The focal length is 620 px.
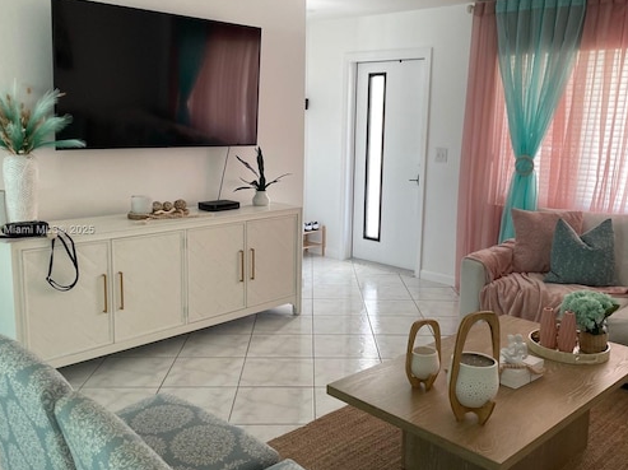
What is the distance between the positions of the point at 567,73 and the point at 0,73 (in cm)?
358

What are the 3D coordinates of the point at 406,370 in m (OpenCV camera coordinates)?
(0.35, 0.51, 2.33)

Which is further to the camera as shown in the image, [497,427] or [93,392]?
[93,392]

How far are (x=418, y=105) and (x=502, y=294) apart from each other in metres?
2.37

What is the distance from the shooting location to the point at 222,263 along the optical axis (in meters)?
3.94

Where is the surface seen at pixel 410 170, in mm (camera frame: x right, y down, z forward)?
(893, -599, 5687)

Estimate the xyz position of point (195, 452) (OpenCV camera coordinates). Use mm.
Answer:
(-347, 639, 1842)

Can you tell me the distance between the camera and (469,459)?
1.89m

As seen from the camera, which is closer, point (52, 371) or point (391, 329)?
point (52, 371)

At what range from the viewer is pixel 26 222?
10.2 ft

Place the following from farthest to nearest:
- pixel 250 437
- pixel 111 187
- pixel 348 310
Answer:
1. pixel 348 310
2. pixel 111 187
3. pixel 250 437

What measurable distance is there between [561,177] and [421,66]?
5.53 feet

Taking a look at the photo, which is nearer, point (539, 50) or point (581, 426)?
point (581, 426)

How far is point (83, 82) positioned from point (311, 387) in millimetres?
2084

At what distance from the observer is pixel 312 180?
21.4ft

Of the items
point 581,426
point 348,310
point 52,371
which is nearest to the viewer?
point 52,371

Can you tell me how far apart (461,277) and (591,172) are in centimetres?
131

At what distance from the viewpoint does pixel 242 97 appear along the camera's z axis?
14.2 feet

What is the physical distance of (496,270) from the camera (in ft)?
12.8

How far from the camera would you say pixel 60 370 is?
356 centimetres

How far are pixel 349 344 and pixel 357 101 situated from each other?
9.58 ft

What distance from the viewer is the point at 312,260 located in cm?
629

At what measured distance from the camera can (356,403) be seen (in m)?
2.22
